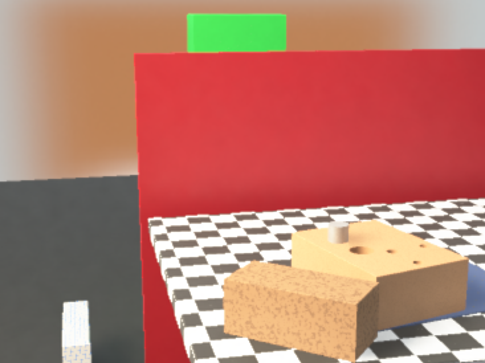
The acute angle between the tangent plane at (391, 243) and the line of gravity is 90°.
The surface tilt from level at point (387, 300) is 90°.
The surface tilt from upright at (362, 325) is 0°.
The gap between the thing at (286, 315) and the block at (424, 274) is 1 centimeter.
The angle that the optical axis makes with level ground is 13°.
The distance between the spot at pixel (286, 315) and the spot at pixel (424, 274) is 19 centimeters.
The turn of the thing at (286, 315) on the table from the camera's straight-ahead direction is 61°.
